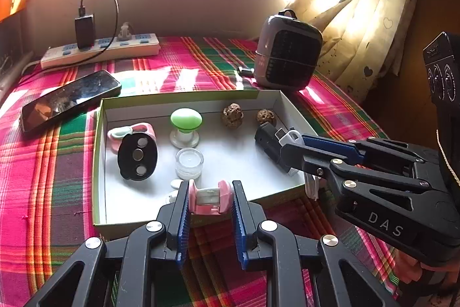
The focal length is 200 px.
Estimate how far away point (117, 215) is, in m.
0.153
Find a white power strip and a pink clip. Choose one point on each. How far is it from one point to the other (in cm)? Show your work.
White power strip: at (144, 44), depth ≈ 35.8 cm
Pink clip: at (205, 208), depth ≈ 10.8 cm
Difference across the image ≈ 25.3 cm
Depth difference = 35.8 - 10.8 = 25.0 cm
Distance = sqrt(difference across the image^2 + depth difference^2) = sqrt(25.3^2 + 25.0^2) = 35.6 cm
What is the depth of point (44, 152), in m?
0.179
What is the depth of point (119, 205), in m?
0.160
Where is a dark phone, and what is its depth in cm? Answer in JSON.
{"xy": [73, 98], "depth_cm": 23.6}
